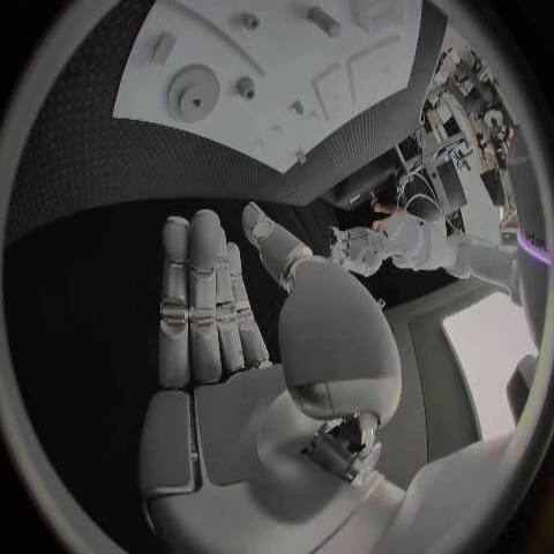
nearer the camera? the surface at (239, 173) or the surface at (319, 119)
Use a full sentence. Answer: Of the surface at (239, 173) and the surface at (319, 119), the camera is closer to the surface at (319, 119).
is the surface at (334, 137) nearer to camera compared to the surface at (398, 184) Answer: yes
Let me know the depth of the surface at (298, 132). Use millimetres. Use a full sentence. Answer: The depth of the surface at (298, 132) is 269mm.
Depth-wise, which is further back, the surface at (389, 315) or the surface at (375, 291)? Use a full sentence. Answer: Between the surface at (389, 315) and the surface at (375, 291), the greater distance from the camera belongs to the surface at (375, 291).
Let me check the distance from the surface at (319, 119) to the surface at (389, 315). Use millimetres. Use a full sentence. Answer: The direct distance between the surface at (319, 119) and the surface at (389, 315) works out to 2926mm.
